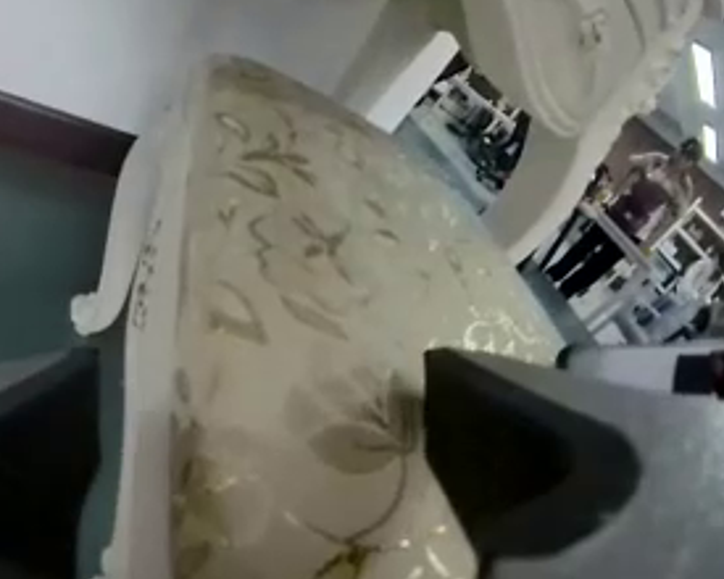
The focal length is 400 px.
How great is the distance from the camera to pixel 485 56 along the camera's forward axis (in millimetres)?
230

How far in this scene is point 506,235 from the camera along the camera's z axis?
1.407ft

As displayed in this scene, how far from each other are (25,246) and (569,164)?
681mm

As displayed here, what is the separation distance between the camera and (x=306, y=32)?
20.92 inches

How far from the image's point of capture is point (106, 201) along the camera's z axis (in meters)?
0.57

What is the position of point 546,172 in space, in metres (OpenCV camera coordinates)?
(0.187, -0.106, 0.380)

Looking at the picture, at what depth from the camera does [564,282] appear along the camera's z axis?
10.676 feet

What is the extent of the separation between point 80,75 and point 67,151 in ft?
0.46

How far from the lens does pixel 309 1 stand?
48.9cm

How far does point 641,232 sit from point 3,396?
3.31 m

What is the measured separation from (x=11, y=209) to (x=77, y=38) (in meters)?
0.28

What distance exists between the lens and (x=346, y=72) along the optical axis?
0.59m

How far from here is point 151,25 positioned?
0.42 meters

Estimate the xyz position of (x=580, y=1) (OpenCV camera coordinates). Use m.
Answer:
(0.133, -0.149, 0.178)

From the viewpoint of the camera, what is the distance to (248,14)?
0.47 m

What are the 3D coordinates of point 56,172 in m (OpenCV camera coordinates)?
(-0.498, -0.163, 0.513)

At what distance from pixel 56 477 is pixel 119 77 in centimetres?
61.2
